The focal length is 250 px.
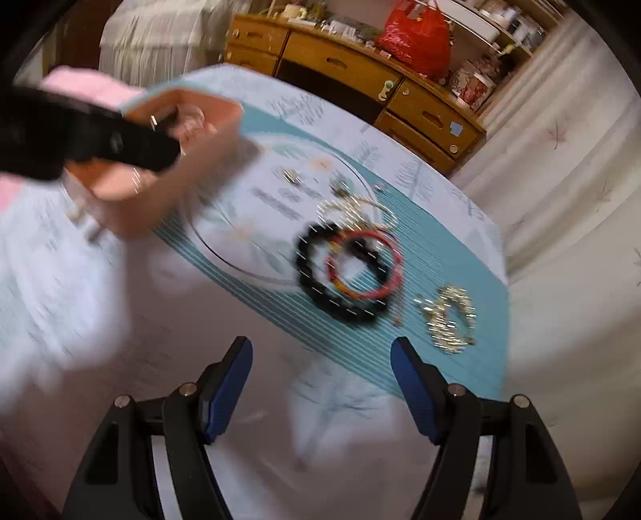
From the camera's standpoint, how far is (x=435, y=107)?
2.104 feet

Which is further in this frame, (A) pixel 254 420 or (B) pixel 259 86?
(B) pixel 259 86

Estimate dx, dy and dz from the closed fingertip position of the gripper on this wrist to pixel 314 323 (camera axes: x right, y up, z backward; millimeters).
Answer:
(-7, 0, -52)

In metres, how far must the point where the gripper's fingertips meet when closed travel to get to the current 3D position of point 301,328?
0.050

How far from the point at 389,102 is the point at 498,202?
0.546 m

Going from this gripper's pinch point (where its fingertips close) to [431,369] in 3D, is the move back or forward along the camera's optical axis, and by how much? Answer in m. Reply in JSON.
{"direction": "back", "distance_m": 0.045}

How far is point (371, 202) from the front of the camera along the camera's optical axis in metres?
0.263

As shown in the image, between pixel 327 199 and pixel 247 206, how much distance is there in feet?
0.268

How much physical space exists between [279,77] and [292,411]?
46.84 inches

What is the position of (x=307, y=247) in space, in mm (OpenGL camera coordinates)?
(-11, 23, -199)

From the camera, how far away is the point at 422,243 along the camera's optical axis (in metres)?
0.266

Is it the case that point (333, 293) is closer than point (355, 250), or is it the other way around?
point (333, 293)

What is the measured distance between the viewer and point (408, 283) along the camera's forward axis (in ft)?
0.759

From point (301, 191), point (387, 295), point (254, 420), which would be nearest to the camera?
point (254, 420)

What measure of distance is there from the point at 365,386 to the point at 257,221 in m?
0.161

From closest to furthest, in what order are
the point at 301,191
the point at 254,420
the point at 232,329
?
the point at 254,420, the point at 232,329, the point at 301,191

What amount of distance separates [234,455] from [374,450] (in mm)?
103

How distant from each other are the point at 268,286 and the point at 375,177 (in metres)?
0.204

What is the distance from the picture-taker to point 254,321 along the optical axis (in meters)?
0.167

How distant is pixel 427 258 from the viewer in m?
0.258

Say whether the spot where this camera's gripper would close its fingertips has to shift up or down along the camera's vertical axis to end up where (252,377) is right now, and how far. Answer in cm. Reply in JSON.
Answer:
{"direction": "down", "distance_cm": 3.2}

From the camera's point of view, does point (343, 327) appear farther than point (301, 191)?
No

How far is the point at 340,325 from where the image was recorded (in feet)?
0.616

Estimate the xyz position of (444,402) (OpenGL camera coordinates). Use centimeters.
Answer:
(4.1, -4.2, -6.6)

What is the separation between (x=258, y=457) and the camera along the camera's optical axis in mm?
125

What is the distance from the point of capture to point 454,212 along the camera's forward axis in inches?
13.03

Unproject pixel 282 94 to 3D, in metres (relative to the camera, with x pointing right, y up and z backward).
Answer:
(-0.067, 0.306, -0.327)
